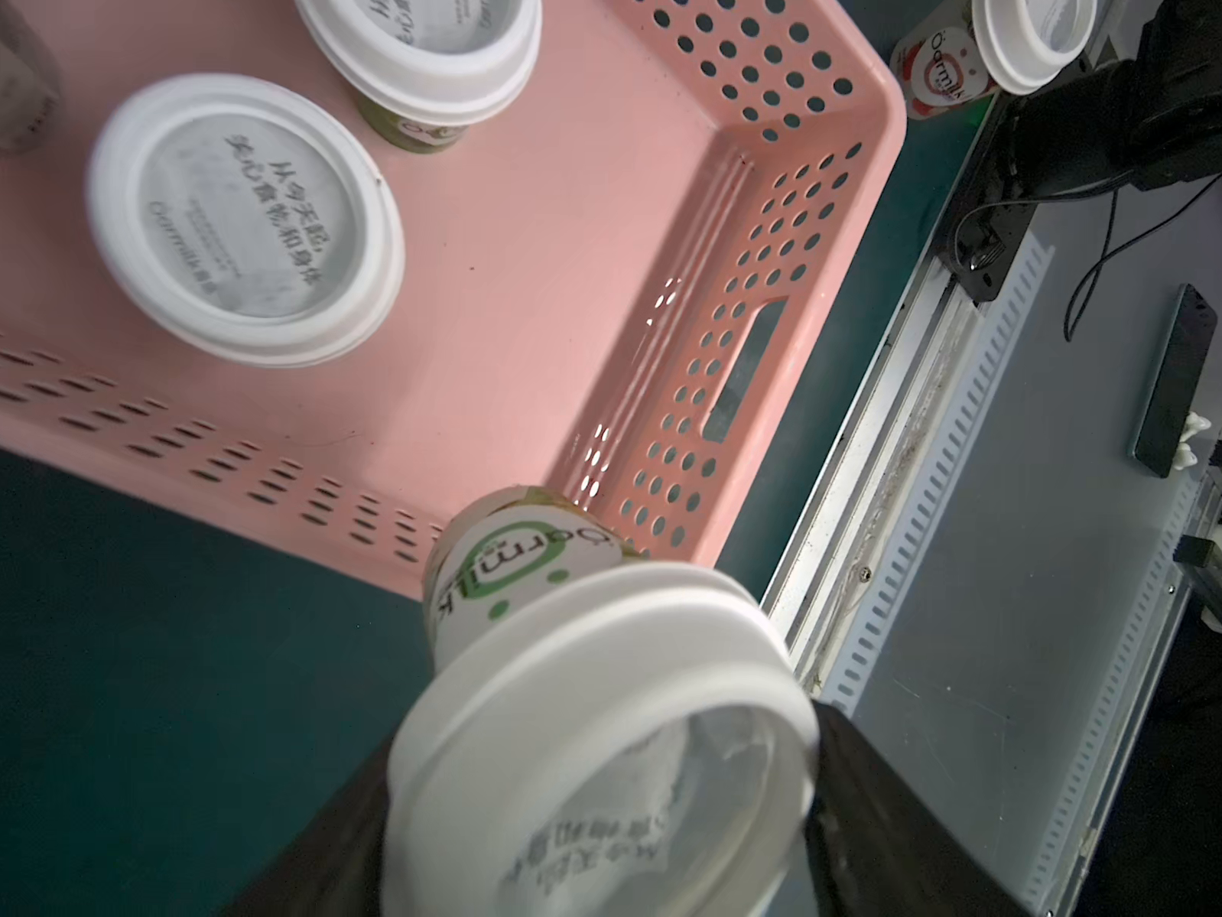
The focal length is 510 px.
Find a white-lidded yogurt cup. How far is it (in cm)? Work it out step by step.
Pixel: (635, 666)
Endpoints: (420, 698), (815, 720)
Size in pixels = √((815 - 420)² + (720 - 698)²) = 396 px
Actual size ≈ 5.8 cm
Depth = focal length · actual size / size in pixels = 510 · 5.8 / 396 = 7.5 cm
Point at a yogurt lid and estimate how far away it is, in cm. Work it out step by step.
Pixel: (248, 230)
Endpoints: (186, 341), (306, 99)
Size in pixels = √((306 - 186)² + (341 - 99)²) = 270 px
Actual size ≈ 6.8 cm
Depth = focal length · actual size / size in pixels = 510 · 6.8 / 270 = 12.8 cm
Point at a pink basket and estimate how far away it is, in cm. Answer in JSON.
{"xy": [661, 201], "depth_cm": 26.3}
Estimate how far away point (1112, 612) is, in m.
0.52
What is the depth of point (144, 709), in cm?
20.0
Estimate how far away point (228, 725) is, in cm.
21.2
